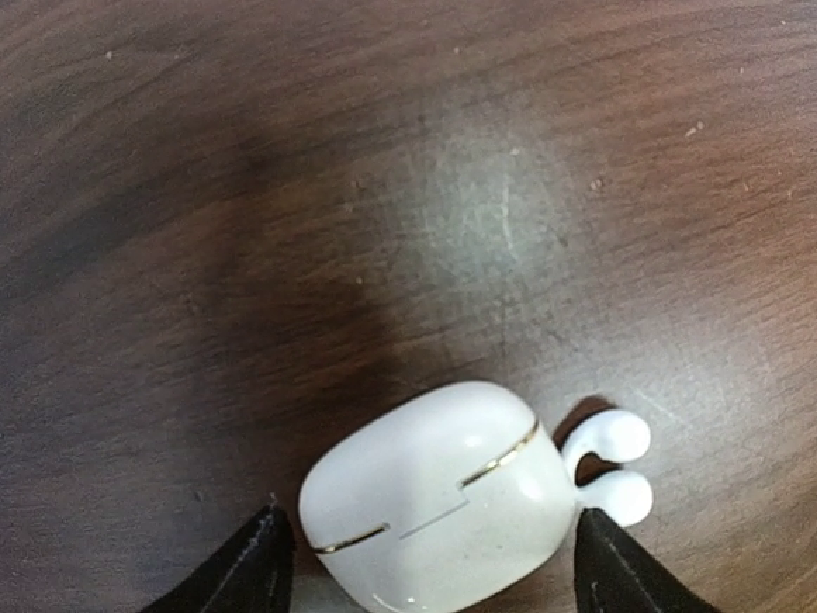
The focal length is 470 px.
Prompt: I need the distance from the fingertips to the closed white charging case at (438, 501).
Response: 1.8 cm.

